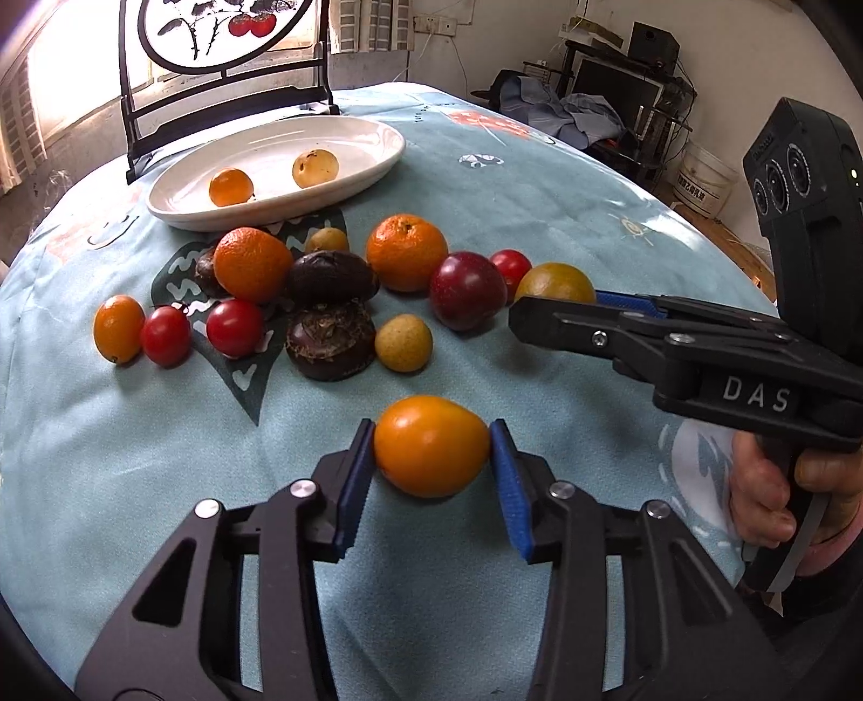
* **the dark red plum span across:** 39 mm.
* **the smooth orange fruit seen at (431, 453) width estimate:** 39 mm.
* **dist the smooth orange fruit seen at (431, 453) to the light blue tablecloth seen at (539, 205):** 244 mm.
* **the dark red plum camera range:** 154 mm.
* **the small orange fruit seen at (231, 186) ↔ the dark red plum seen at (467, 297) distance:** 201 mm.
